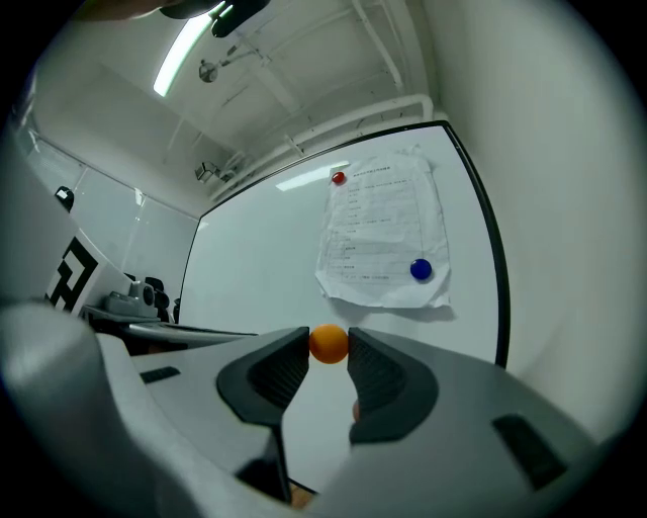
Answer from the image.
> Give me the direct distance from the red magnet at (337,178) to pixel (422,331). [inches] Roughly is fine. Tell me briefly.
distance from the red magnet at (337,178) to pixel (422,331) is roughly 13 inches
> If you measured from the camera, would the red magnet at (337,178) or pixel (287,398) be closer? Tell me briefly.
Comparing the red magnet at (337,178) with pixel (287,398), the nearer to the camera is pixel (287,398).
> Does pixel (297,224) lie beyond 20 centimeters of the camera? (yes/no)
yes
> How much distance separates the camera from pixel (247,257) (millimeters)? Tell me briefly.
Seen from the camera, pixel (247,257) lies at a depth of 390 millimeters.
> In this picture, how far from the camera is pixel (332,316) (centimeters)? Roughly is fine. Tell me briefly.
In camera coordinates, pixel (332,316) has a depth of 24 centimeters.
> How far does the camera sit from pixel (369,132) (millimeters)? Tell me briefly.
From where the picture was taken, pixel (369,132) is about 1156 millimeters away.
